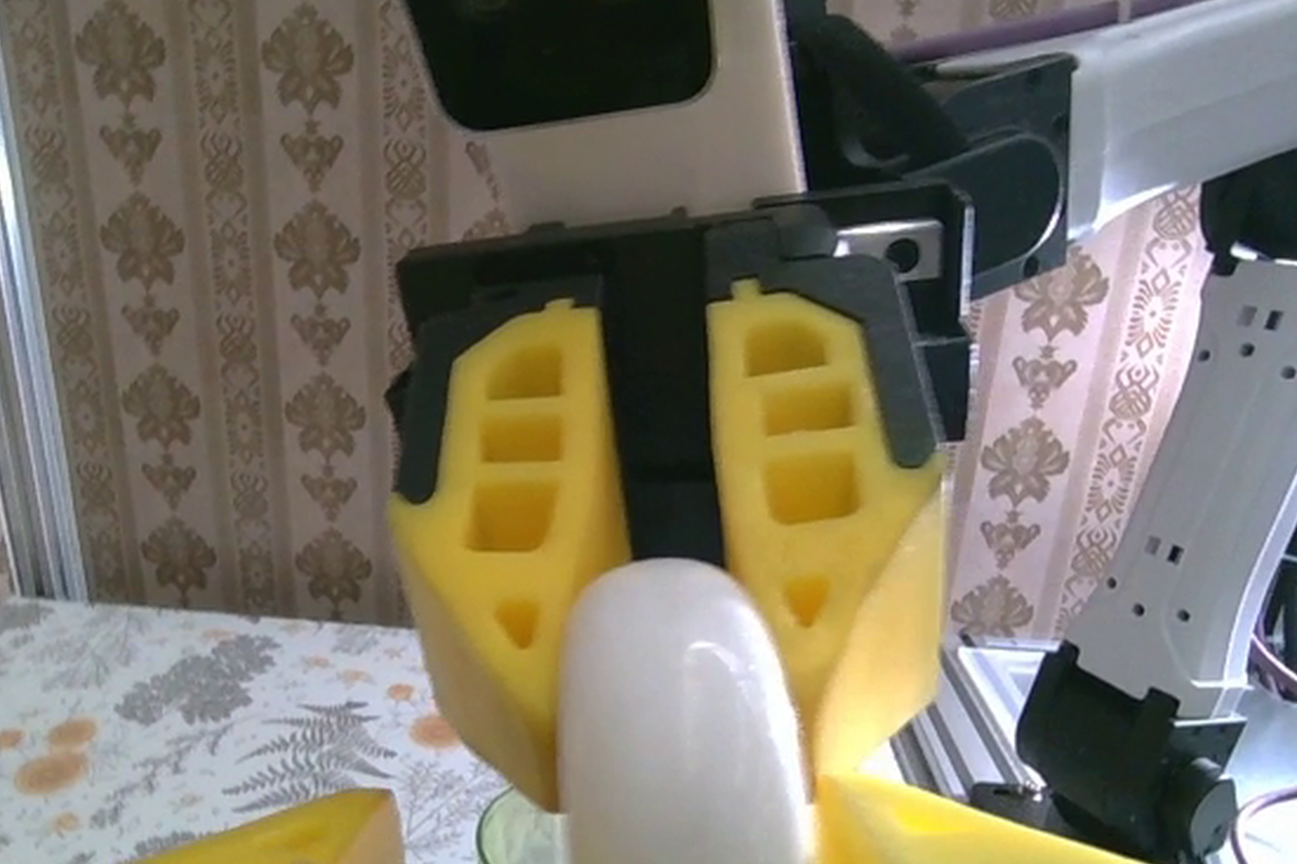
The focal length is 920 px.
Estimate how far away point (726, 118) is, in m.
0.14
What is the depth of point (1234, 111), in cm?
29.4
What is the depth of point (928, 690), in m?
0.10
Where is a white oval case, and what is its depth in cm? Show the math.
Position in the image: (686, 796)
Endpoints: (565, 817), (807, 803)
Apparent size = √((807 − 565)² + (817 − 803)²) = 242 px
Physical size ≈ 2.0 cm
Distance from the camera = focal length × physical size ÷ apparent size = 920 × 2.0 ÷ 242 = 7.6 cm
